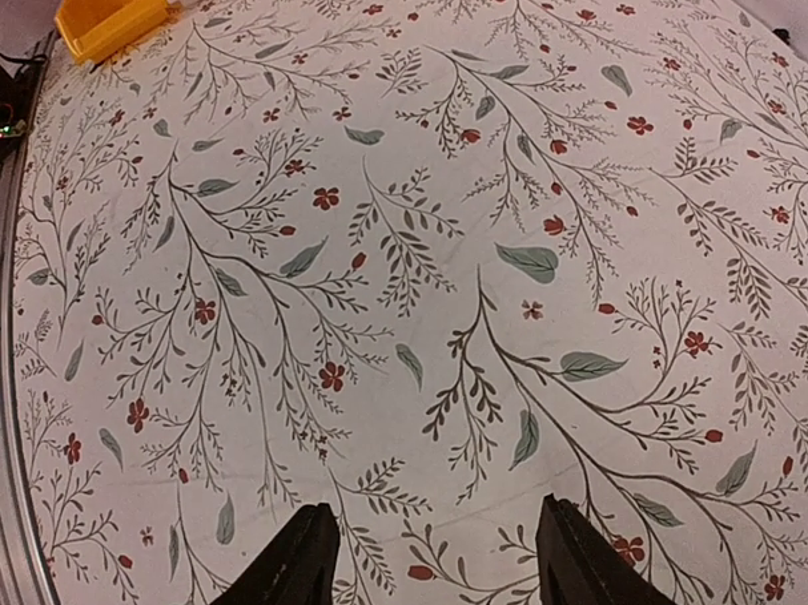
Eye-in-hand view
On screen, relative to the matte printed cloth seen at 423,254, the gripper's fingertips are lower.
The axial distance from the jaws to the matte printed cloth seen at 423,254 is 16 centimetres.
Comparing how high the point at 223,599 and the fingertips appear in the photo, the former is lower.
